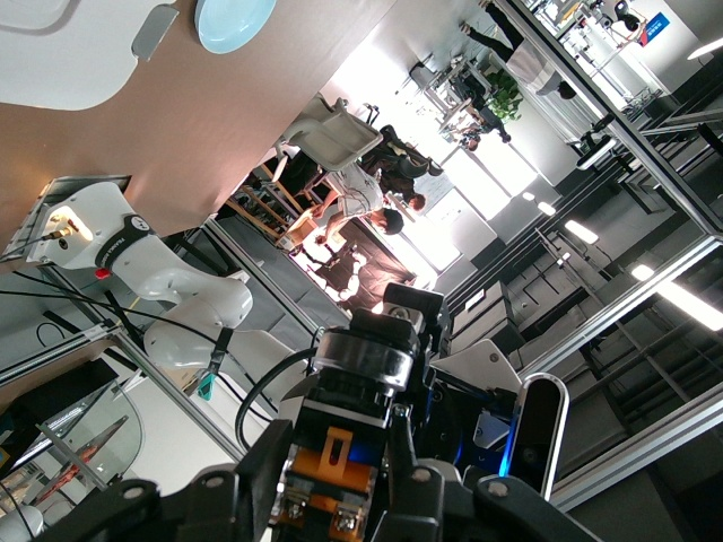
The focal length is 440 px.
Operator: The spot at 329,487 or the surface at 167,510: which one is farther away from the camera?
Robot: The spot at 329,487 is the farther one.
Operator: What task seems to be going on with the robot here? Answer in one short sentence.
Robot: No clear task is under way; the gripper seems to be empty and held up near a table in a busy workspace.
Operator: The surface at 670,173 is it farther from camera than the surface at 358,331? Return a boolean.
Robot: True
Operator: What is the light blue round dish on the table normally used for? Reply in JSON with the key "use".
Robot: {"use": "holding or serving food"}
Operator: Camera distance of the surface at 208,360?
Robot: Approximately 0.86 meters.
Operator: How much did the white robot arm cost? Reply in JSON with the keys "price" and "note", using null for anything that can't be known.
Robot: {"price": null, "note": "The photo doesn't show what the robot arm cost, so I can't tell."}
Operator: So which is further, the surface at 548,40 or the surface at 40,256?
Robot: The surface at 548,40 lies farther out.
